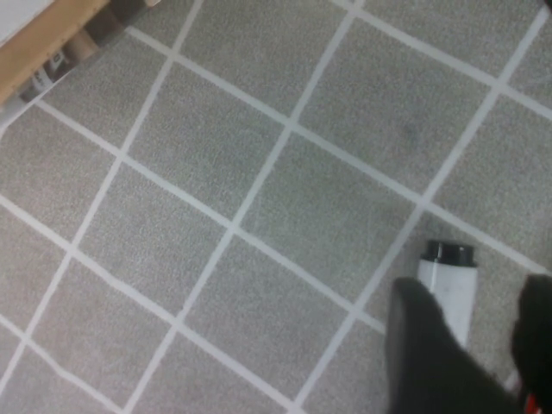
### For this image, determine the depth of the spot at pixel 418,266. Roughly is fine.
17 cm.

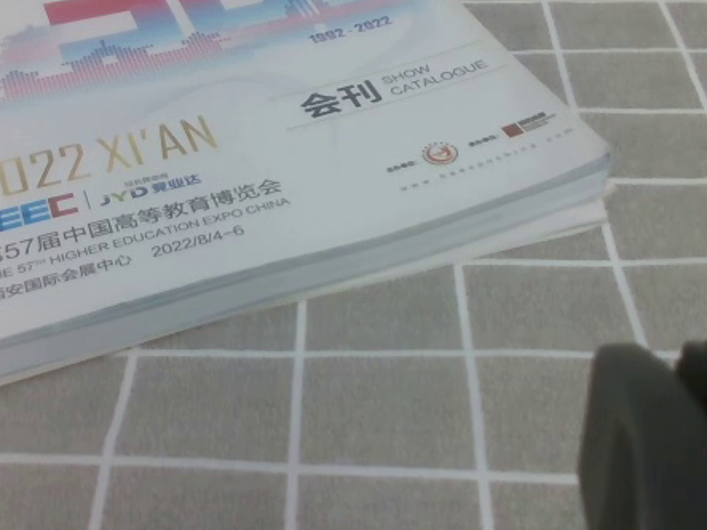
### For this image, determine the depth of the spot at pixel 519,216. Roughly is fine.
31 cm.

